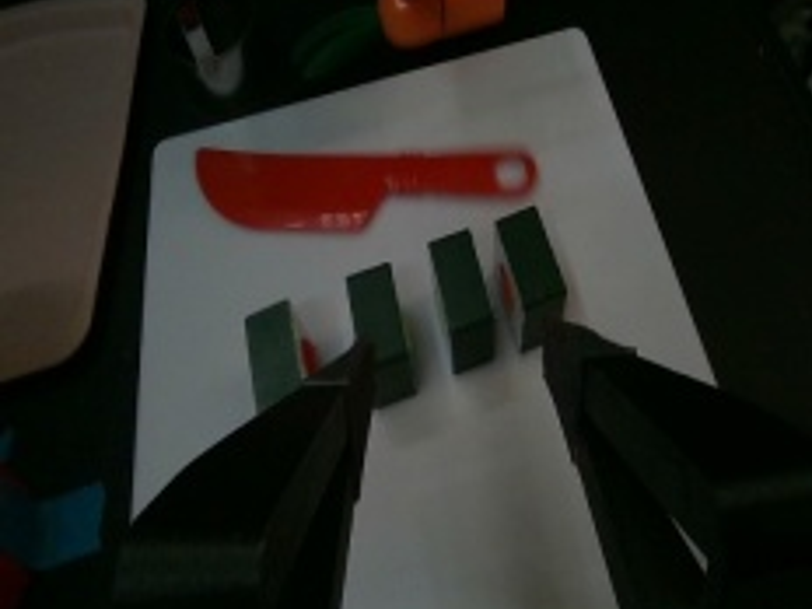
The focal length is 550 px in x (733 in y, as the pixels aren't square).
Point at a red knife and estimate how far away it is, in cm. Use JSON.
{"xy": [351, 183], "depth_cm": 31.1}
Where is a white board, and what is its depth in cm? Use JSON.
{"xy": [666, 271], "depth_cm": 28.5}
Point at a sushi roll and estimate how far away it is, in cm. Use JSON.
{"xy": [383, 323], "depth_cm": 23.7}
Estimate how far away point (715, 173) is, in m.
0.31
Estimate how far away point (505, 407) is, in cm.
26.3
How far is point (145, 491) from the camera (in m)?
0.26
